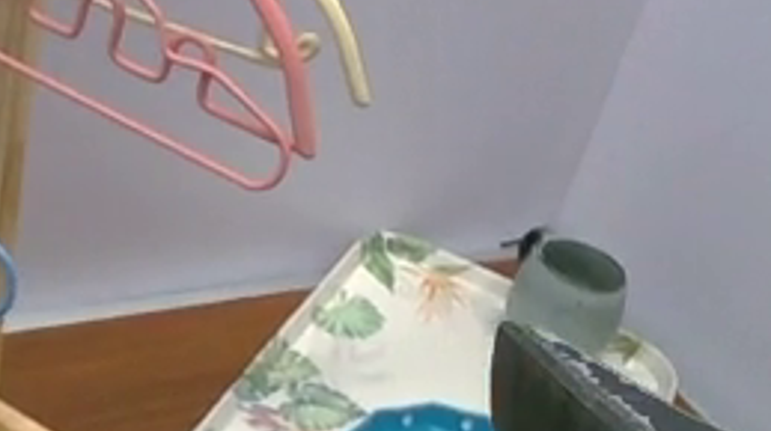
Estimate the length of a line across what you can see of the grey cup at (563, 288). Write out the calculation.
True size: about 9.3 cm
Edge pixels: (518, 269), (622, 314)
Size in the image = sqrt((622 - 518)^2 + (314 - 269)^2) = 113 px
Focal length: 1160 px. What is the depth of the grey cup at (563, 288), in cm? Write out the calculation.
Depth = focal length * true size / size in the image = 1160 * 9.3 / 113 = 95.5 cm
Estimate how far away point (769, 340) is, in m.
1.014
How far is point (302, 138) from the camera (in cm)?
51.0
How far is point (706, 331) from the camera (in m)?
1.073
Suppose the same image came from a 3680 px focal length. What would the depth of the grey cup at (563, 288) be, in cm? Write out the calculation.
Depth = focal length * true size / size in the image = 3680 * 9.3 / 113 = 302.9 cm
